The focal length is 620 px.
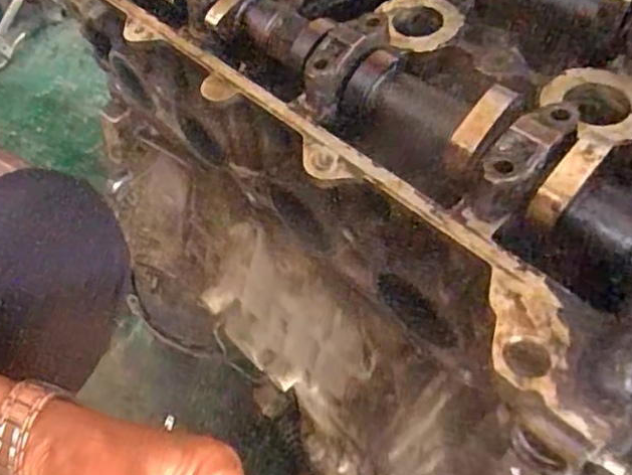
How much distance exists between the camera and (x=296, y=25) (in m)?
0.303

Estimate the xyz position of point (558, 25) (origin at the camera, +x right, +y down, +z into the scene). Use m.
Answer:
(0.105, -0.097, 0.303)

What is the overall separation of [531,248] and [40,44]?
1130 mm

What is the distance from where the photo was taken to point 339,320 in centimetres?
49.0

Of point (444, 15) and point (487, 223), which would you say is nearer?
point (487, 223)

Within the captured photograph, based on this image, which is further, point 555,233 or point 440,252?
point 440,252

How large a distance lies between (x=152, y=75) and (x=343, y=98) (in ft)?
0.503

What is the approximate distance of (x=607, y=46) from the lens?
28.8cm

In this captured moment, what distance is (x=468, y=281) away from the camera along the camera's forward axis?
0.891 feet

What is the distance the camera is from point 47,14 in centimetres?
112.3

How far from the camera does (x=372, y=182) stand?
266mm

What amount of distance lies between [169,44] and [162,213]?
0.926 feet

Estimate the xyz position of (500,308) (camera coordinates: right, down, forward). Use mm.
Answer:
(59, 23, 236)

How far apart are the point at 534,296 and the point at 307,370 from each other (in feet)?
1.057

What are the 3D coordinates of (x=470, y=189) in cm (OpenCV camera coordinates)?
(5.6, -2.0, 25.7)

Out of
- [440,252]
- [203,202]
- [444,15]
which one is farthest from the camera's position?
[203,202]

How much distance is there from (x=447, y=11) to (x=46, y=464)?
28.0 centimetres

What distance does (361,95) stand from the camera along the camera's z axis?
28.4cm

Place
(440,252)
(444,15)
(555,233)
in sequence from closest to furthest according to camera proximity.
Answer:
(555,233)
(440,252)
(444,15)

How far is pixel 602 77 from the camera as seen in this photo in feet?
0.944

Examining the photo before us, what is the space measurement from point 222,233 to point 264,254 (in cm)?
4.8

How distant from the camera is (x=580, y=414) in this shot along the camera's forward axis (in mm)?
217
